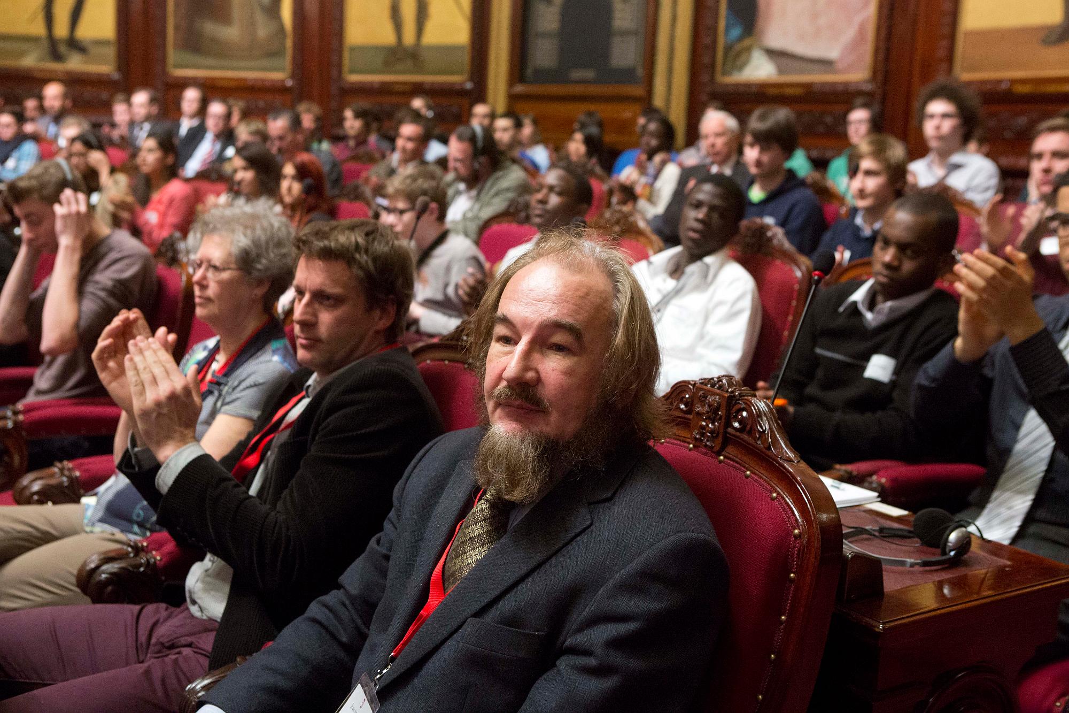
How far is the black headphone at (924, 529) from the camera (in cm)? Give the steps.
Opposite edges: (844, 537), (971, 538)
Physical span parallel to the image plane ≈ 20.5 cm
Span in the image = √((971 - 844)² + (538 - 537)²) = 127 px
Focal length ≈ 940 px
Distance from the camera = focal length × physical span / span in the image = 940 × 20.5 / 127 = 151.7 cm
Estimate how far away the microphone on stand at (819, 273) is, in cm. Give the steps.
Opposite edges: (833, 252), (770, 401)
Physical span parallel to the image plane ≈ 27.9 cm
Span in the image = √((833 - 770)² + (401 - 252)²) = 162 px
Distance from the camera = focal length × physical span / span in the image = 940 × 27.9 / 162 = 161.9 cm
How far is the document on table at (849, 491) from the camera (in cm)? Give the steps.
Opposite edges: (818, 477), (878, 495)
Physical span parallel to the image plane ≈ 11.3 cm
Span in the image = √((878 - 818)² + (495 - 477)²) = 63 px
Distance from the camera = focal length × physical span / span in the image = 940 × 11.3 / 63 = 168.6 cm
